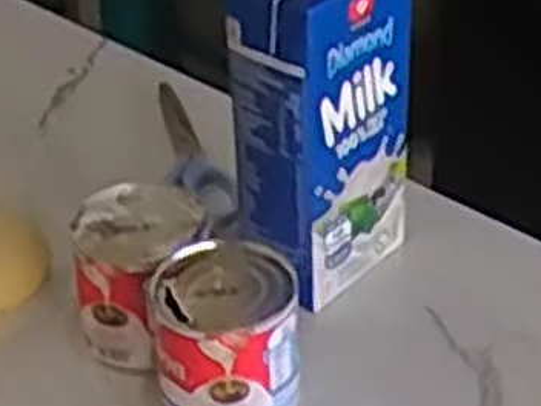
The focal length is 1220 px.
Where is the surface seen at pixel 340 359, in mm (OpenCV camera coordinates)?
(38, 86, 672)

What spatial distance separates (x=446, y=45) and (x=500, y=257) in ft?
2.764

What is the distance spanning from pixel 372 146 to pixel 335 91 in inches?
2.27

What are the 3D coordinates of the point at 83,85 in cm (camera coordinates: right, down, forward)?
(-13.3, -8.4, 89.0)

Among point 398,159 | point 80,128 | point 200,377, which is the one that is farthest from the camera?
point 80,128

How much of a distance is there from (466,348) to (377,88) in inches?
6.01

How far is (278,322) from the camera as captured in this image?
0.592m

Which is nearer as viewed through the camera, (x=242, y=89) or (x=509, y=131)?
(x=242, y=89)

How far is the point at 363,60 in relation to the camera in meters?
0.644

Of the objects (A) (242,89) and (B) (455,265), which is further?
(B) (455,265)

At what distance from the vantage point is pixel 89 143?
2.781 ft

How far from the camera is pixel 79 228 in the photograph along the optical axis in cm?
64.1

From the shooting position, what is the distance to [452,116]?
1.617 meters

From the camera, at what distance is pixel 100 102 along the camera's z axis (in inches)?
34.60

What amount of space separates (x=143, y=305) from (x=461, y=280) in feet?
0.664

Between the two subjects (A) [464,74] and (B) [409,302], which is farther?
(A) [464,74]

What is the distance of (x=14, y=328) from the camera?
0.699m

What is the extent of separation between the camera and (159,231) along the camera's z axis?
0.639 m

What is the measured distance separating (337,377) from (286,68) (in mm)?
168

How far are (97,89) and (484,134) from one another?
797mm

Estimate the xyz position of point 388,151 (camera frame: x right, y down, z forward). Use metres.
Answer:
(0.067, -0.029, 0.695)

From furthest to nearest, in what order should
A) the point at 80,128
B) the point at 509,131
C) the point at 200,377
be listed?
the point at 509,131 > the point at 80,128 > the point at 200,377

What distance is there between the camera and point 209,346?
587 mm
